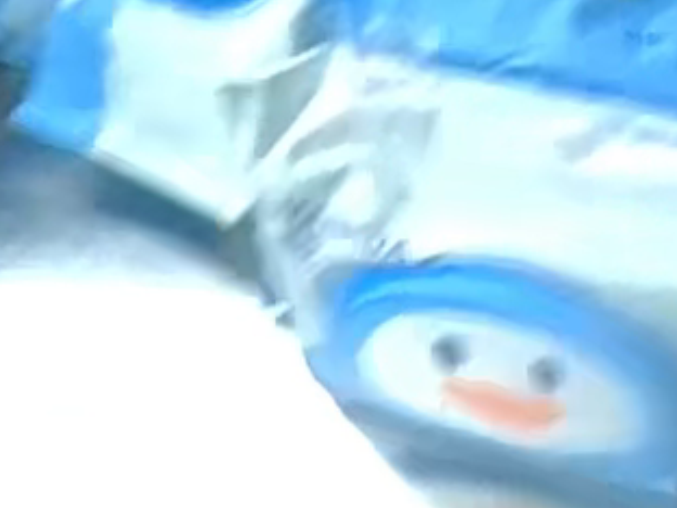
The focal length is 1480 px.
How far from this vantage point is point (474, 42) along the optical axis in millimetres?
457

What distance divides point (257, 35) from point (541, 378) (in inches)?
6.81

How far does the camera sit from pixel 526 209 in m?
0.415

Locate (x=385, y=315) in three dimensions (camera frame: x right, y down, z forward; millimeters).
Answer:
(14, 18, 432)

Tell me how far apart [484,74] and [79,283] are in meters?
0.210

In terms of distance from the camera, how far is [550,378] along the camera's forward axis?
0.420 m

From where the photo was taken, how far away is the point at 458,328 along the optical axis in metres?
0.422

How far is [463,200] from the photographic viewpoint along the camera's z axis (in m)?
0.418

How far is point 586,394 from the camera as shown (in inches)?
16.57

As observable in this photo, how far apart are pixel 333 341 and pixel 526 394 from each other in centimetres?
6.1

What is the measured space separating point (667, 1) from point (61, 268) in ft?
0.879

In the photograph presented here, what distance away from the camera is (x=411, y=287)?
1.371 feet

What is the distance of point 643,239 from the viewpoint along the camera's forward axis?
41.0 centimetres

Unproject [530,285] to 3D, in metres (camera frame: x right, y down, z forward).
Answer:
(0.052, 0.009, 0.402)

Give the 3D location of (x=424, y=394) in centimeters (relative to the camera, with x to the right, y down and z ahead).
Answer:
(2.6, 4.2, 44.8)

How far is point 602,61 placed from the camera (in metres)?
0.432
